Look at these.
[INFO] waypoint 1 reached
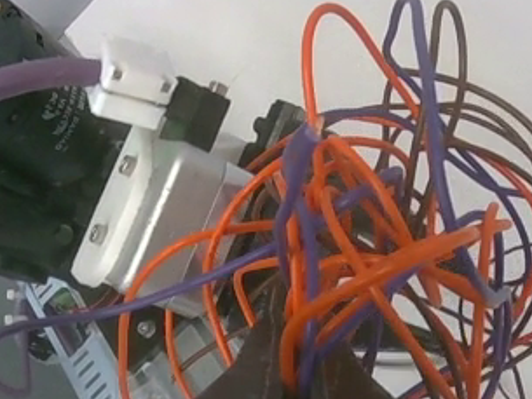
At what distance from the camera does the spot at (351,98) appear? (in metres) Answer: Approx. 0.508 meters
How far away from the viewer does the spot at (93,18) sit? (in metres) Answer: Approx. 0.685 meters
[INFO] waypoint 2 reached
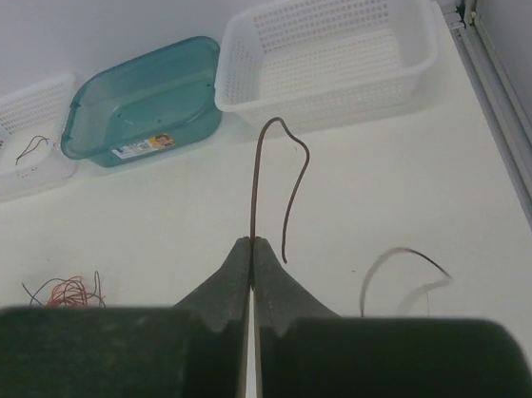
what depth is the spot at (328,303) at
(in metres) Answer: Approx. 0.505 meters
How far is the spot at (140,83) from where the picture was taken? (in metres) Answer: Approx. 0.861 meters
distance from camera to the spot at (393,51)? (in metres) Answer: Approx. 0.700 meters
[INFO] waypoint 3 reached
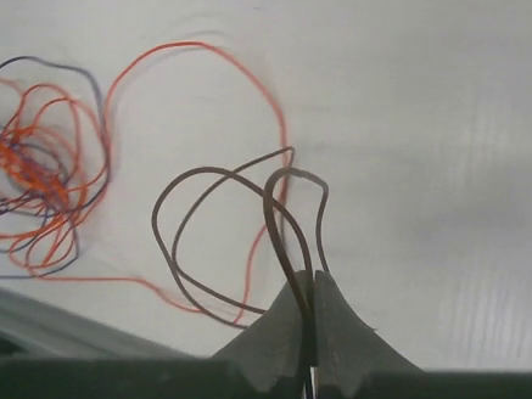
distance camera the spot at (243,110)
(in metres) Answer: Approx. 0.294 meters
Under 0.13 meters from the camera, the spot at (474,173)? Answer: No
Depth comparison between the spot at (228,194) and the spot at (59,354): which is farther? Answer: The spot at (59,354)
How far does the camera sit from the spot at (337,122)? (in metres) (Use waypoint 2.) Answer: Approx. 0.648 meters
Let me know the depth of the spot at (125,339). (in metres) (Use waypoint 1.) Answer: Approx. 0.503 meters
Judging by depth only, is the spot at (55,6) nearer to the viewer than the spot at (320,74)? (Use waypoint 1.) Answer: No
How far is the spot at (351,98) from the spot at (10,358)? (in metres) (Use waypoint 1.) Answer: Approx. 0.360 meters
